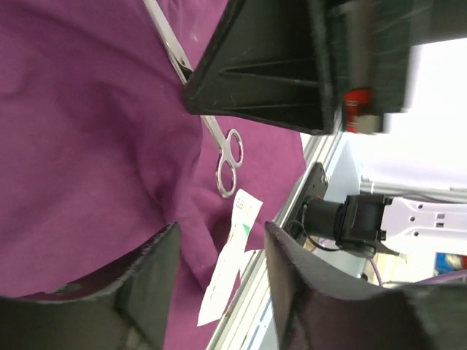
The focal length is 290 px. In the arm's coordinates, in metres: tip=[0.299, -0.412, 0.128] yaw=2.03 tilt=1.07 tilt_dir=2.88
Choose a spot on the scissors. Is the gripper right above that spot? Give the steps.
Scissors: at (176, 52)
Where the gripper would land: (114, 197)
Error right in the picture: about -0.008 m, ignoring height (the point only appears right of the landing spot because of the viewpoint)
Error up in the picture: about 0.089 m
Picture right, in the arm's axes = (cos(yaw), sin(yaw)) = (cos(2.03), sin(2.03)) = (-0.443, 0.896)
Picture up, in the arm's axes = (-sin(yaw), cos(yaw)) = (-0.896, -0.443)
Move = error right * picture right + error up * picture up = -0.008 * (-0.443, 0.896) + 0.089 * (-0.896, -0.443) = (-0.076, -0.047) m
Target = tip + move = (0.299, -0.412) + (-0.076, -0.047) = (0.223, -0.459) m
Distance to move = sqrt((-0.076)^2 + (-0.047)^2) = 0.089 m
Lined up (within 0.02 m)? 0.089 >= 0.02, so no
